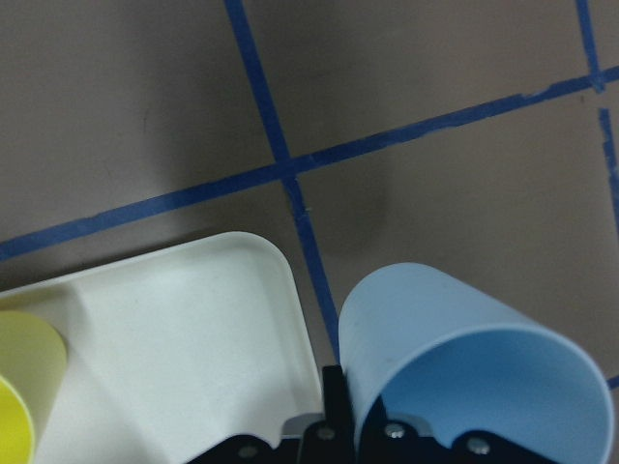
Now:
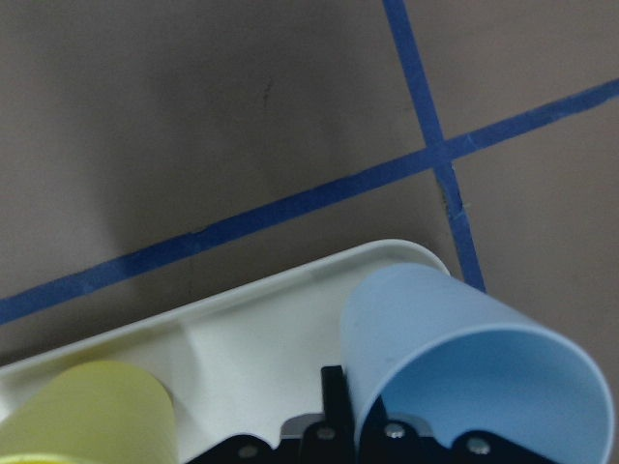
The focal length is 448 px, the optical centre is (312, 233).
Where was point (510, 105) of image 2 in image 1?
[345, 134]
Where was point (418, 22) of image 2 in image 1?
[269, 68]
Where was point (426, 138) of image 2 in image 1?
[275, 156]
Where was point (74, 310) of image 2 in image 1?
out of view
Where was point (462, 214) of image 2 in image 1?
[305, 216]
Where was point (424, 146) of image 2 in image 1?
[273, 162]
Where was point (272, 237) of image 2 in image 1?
[149, 225]
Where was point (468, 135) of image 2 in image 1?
[310, 155]
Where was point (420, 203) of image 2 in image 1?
[270, 205]
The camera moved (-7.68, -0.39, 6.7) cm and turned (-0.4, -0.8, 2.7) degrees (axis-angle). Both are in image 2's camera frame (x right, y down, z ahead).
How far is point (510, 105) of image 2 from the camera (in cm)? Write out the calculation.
In image 1: (345, 134)
Lens distortion: small
Without the rotation = (345, 134) rotated by (0.4, 0.8, -2.7) degrees = (347, 129)
Disparity in x = 347 - 510 = -163 px
Pixels from centre = 347 - 312 = 35 px
Depth = (focal length · move right - pixels from centre · move ahead) / disparity = (448 · (-7.68) - 35 · 6.7) / (-163) = (-3440.64 - 234.5) / (-163) = -3675.14 / (-163) = 22.5 cm
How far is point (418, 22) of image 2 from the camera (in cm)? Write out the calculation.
In image 1: (269, 68)
Lens distortion: small
Without the rotation = (269, 68) rotated by (0.4, 0.8, -2.7) degrees = (267, 67)
Disparity in x = 267 - 418 = -151 px
Pixels from centre = 267 - 312 = -45 px
Depth = (focal length · move right - pixels from centre · move ahead) / disparity = (448 · (-7.68) - (-45) · 6.7) / (-151) = (-3440.64 - (-301.5)) / (-151) = -3139.14 / (-151) = 20.8 cm
